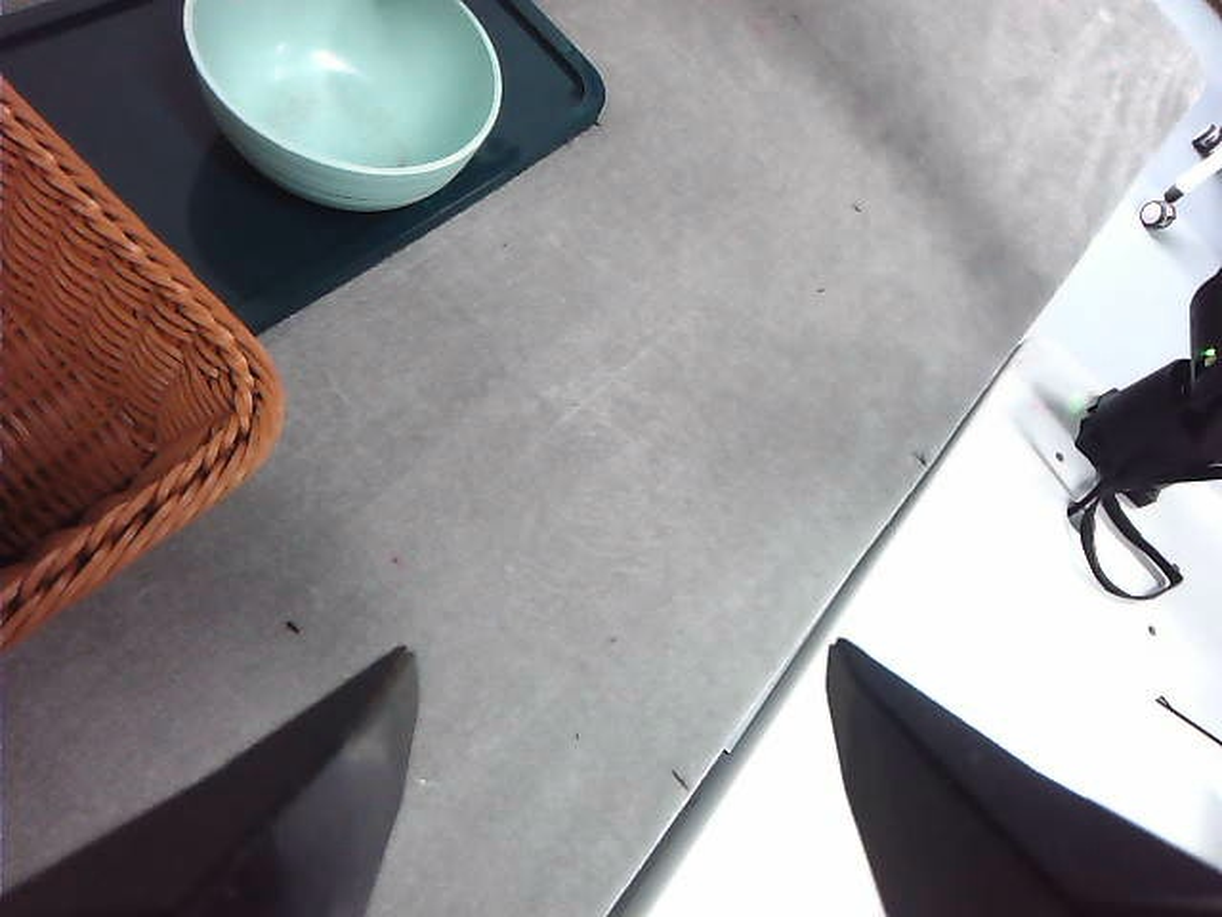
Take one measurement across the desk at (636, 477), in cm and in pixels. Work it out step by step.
True size ≈ 25.1 cm
Opposite edges: (366, 275), (815, 612)
Apparent size = sqrt((815 - 366)^2 + (612 - 275)^2) = 561 px
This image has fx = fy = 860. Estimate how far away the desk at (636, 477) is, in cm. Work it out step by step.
Distance = focal length * true size / apparent size = 860 * 25.1 / 561 = 38.5 cm
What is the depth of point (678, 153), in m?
0.479
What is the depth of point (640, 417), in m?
0.402
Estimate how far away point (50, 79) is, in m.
0.351
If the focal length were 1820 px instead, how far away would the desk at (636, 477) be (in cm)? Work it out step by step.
Distance = focal length * true size / apparent size = 1820 * 25.1 / 561 = 81.4 cm
